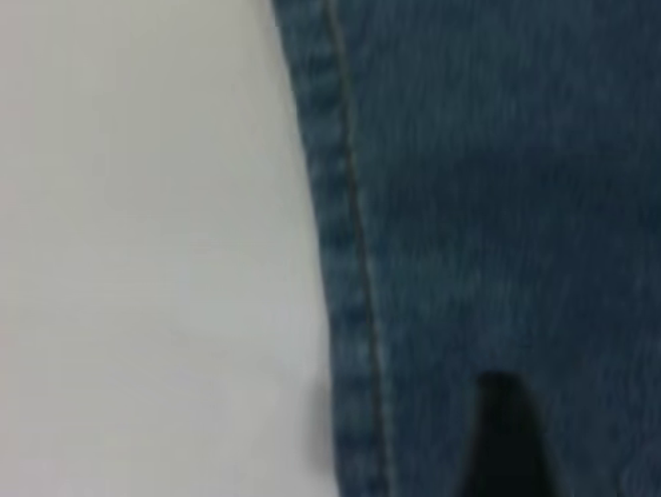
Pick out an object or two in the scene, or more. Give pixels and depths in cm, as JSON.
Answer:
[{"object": "stitched hem", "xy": [346, 269], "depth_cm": 23.3}]

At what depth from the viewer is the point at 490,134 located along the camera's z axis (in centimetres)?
21.7

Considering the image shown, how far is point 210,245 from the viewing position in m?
0.25

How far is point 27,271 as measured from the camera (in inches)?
10.27

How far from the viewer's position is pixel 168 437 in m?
0.25

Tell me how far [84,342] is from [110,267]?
0.02 meters

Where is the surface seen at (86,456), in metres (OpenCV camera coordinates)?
(-0.074, 0.063, 0.253)

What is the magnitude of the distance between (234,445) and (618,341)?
4.48 inches

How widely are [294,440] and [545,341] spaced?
79mm

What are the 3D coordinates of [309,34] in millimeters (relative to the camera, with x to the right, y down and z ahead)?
(-6, -62, 237)

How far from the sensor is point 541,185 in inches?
8.44

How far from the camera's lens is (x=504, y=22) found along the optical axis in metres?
0.22

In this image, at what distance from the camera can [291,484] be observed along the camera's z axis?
239 mm

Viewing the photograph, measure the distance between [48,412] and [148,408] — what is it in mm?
32

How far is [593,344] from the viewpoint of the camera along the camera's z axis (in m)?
0.21
